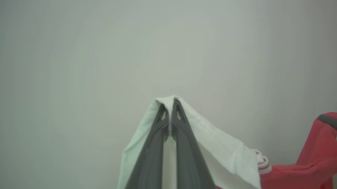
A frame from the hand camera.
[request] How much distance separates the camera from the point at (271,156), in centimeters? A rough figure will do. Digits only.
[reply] 66
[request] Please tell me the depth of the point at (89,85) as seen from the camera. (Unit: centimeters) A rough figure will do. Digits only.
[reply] 35
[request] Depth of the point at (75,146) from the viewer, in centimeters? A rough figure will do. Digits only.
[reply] 35
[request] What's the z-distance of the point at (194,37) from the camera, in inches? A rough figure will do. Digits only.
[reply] 17
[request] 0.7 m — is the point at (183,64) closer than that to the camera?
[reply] Yes.
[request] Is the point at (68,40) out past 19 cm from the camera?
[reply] Yes.
